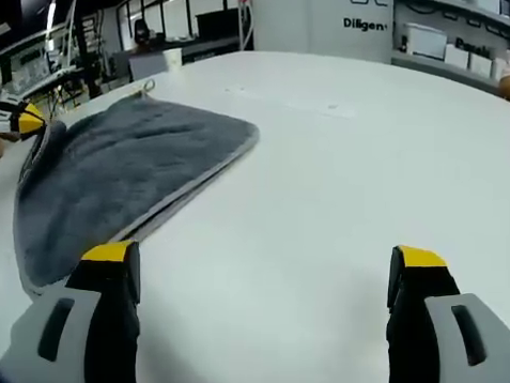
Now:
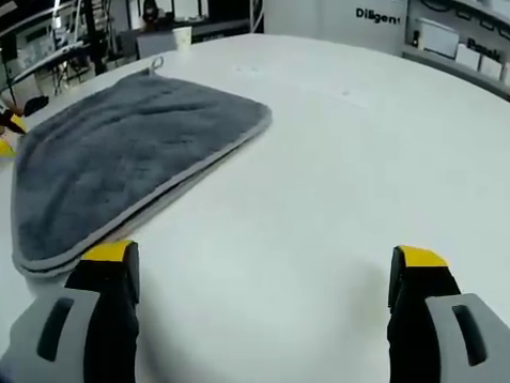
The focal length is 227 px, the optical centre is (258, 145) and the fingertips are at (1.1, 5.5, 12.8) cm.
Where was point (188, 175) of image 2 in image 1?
[181, 194]
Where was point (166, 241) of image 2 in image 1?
[164, 255]
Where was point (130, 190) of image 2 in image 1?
[127, 211]
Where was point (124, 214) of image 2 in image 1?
[122, 233]
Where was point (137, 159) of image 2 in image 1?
[133, 181]
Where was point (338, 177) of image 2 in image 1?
[326, 189]
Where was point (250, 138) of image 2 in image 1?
[239, 156]
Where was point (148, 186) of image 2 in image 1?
[143, 206]
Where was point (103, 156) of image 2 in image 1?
[100, 179]
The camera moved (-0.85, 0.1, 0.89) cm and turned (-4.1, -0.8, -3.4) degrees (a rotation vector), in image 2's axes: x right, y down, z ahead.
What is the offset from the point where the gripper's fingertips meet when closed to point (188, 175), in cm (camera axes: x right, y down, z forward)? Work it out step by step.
In image 1: (181, 194)
Lens distortion: small
With the camera's turn undone = (181, 194) rotated by (4.1, 0.8, 3.4) degrees = (183, 173)
Shift in x = 183 - 188 = -5 px, too small to triangulate
Depth ≈ 18.4 cm
Right of the camera ≈ -5.9 cm
Down from the camera ≈ 2.5 cm
From the fingertips = (right, down, depth) - fingertips = (-5.9, 2.5, 18.4) - (1.1, 5.5, 12.8) = (-7.0, -3.0, 5.6) cm
Between the fingers? no
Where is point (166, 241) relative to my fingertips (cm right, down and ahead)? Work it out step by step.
In image 1: (164, 255)
Lens distortion: too large to triangulate
Depth ≈ 13.6 cm
Right of the camera ≈ -6.3 cm
Down from the camera ≈ 6.6 cm
From the fingertips = (right, down, depth) - fingertips = (-6.3, 6.6, 13.6) - (1.1, 5.5, 12.8) = (-7.4, 1.1, 0.8) cm
Between the fingers? no
